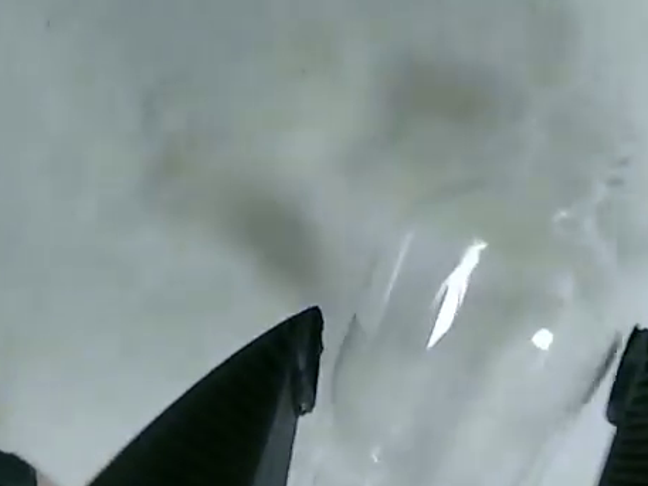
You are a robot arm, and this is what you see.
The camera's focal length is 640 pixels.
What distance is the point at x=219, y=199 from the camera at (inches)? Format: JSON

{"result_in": 5.1}

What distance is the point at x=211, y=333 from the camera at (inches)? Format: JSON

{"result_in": 5.6}

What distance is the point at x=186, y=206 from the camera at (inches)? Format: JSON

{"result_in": 5.2}

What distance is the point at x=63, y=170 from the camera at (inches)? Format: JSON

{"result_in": 5.2}

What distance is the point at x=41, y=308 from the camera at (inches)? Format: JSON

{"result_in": 5.6}

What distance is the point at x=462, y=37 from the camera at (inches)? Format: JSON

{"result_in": 4.5}

